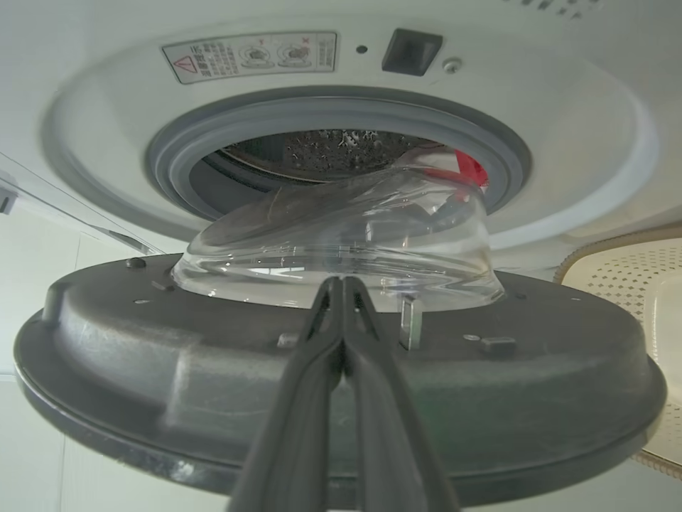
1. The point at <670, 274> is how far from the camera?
38.0 cm
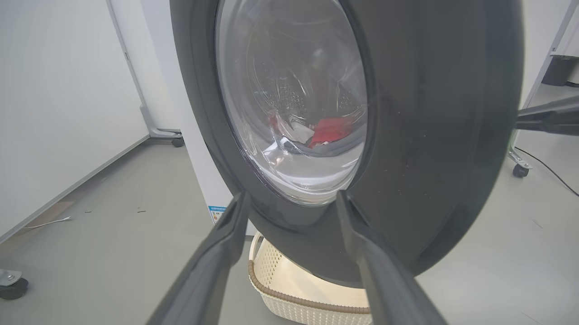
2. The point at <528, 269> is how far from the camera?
56.5 cm
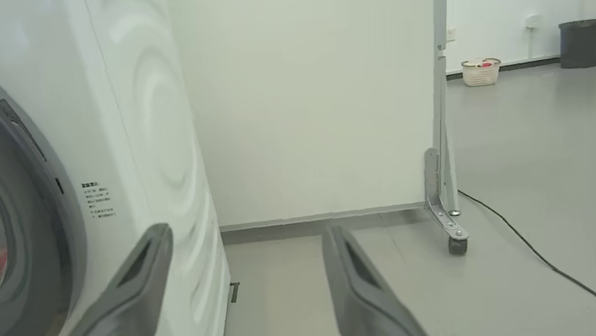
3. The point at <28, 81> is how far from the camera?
38.8 cm
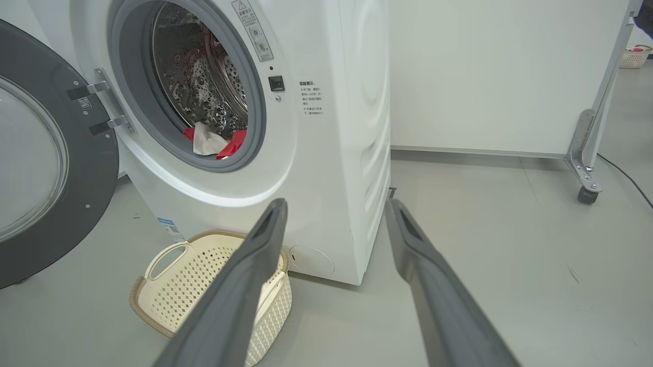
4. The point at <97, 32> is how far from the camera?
42.7 cm
